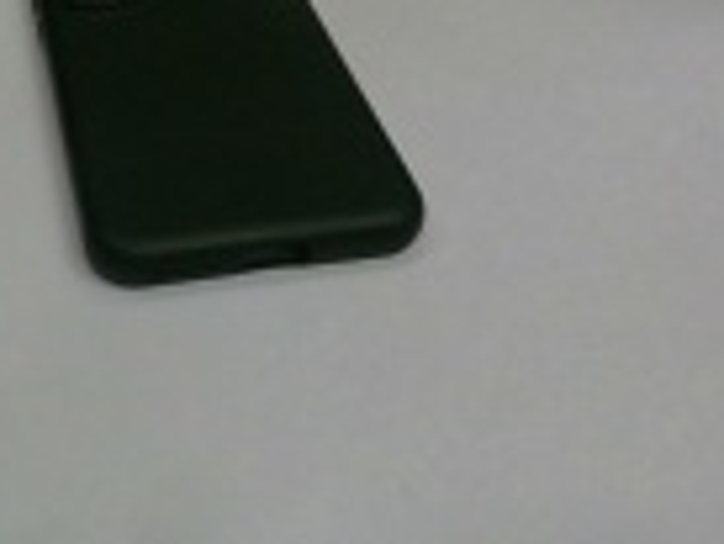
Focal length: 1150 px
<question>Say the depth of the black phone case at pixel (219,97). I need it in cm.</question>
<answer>The black phone case at pixel (219,97) lies at roughly 29 cm from the camera.</answer>
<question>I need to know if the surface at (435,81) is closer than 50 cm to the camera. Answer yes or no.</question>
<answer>yes</answer>
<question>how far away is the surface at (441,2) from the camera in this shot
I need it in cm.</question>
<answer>Along the camera's viewing axis, the surface at (441,2) is 35 cm out.</answer>
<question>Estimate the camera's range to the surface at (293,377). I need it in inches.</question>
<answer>Seen from the camera, the surface at (293,377) lies at a depth of 9 in.</answer>
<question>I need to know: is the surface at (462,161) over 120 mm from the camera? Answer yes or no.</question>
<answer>yes</answer>
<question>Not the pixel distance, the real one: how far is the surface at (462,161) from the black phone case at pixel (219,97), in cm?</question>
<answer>The estimated distance from the black phone case at pixel (219,97) to the surface at (462,161) is 6 cm.</answer>
